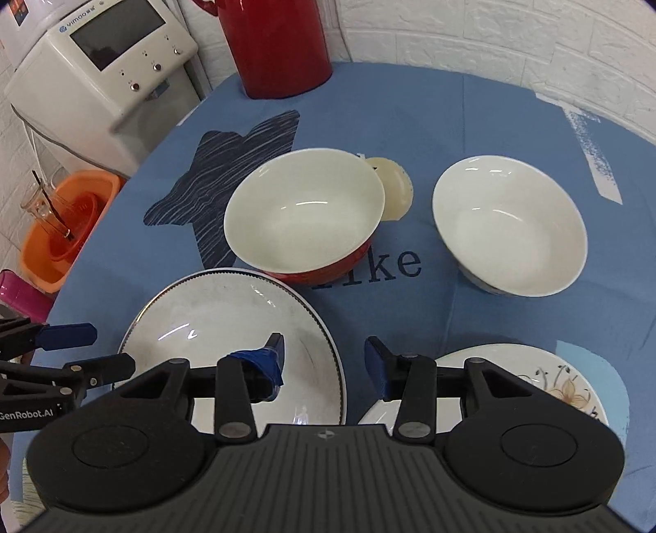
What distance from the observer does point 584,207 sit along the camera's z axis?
0.216 meters

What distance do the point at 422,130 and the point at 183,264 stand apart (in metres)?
0.273

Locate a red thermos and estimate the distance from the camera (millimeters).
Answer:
[279, 44], 311 millimeters

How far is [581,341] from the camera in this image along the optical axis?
0.164 meters

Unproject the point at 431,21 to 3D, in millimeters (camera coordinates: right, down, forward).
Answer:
(143, -340, 303)

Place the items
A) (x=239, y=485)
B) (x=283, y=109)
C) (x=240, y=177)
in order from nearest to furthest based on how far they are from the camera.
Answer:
(x=239, y=485)
(x=240, y=177)
(x=283, y=109)

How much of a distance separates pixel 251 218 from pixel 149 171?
0.791 ft

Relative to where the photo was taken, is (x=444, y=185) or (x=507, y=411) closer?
(x=507, y=411)

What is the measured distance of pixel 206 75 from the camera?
500 mm

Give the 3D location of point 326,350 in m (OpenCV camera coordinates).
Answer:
(0.000, 0.045, 0.160)

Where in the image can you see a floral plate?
(533, 376)

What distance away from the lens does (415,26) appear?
0.320 meters

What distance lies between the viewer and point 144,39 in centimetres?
32.7

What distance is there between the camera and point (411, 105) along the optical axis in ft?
1.047

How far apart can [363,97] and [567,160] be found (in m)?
0.258

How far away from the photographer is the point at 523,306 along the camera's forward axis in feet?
0.615

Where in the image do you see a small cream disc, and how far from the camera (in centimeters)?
(393, 189), 25.7 centimeters

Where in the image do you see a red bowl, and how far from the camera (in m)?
[303,213], 0.242 m

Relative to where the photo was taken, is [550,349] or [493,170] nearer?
[550,349]

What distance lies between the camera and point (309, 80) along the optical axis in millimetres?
360

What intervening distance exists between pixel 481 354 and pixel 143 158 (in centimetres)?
58.6
